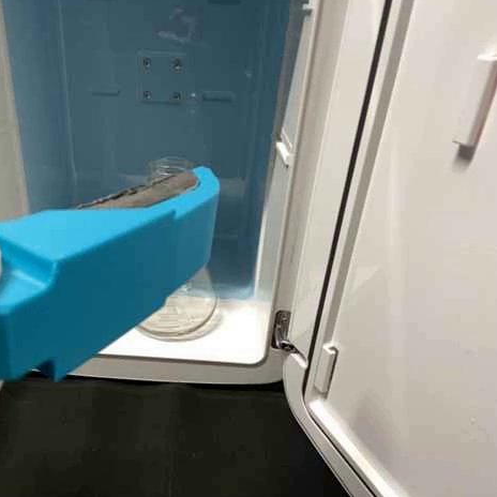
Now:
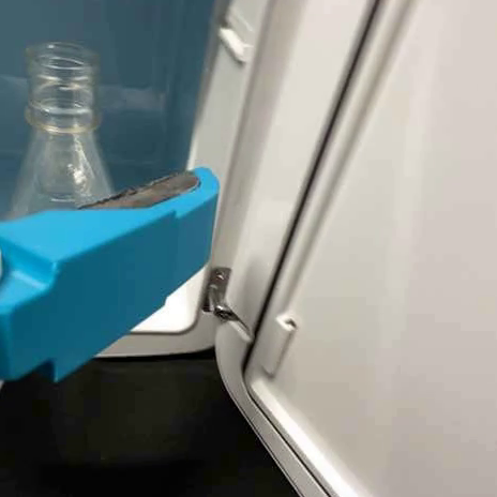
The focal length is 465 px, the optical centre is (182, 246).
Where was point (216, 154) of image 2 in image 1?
[276, 226]
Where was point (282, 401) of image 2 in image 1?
[333, 415]
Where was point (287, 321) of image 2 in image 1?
[331, 348]
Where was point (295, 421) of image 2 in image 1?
[343, 431]
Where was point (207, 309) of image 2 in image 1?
[274, 345]
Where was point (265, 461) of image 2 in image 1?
[324, 471]
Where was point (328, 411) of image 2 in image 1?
[364, 418]
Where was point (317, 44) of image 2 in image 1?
[332, 154]
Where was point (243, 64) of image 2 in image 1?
[288, 167]
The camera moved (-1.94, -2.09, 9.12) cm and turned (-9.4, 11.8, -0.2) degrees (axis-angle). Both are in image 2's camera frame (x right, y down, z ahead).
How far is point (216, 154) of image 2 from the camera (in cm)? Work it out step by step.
In image 1: (276, 226)
Lens distortion: small
Corrected for the turn = (276, 226) rotated by (9.4, -11.8, 0.2) degrees = (180, 149)
Shift in x = 180 − 216 = -36 px
Pixels from centre = 180 − 182 = -2 px
Depth = (focal length × move right − pixels from centre × move ahead) / shift = (465 × (-1.94) − (-2) × 9.12) / (-36) = (-902.1 − (-18.24)) / (-36) = -883.86 / (-36) = 24.6 cm
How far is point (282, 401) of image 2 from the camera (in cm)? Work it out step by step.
In image 1: (333, 415)
Lens distortion: small
Corrected for the turn = (333, 415) rotated by (9.4, -11.8, 0.2) degrees = (228, 328)
Shift in y = 328 − 401 = -73 px
Pixels from centre = 328 − 246 = 82 px
Depth = (focal length × move down − pixels from centre × move ahead) / shift = (465 × (-2.09) − 82 × 9.12) / (-73) = (-971.85 − 747.84) / (-73) = -1719.69 / (-73) = 23.6 cm
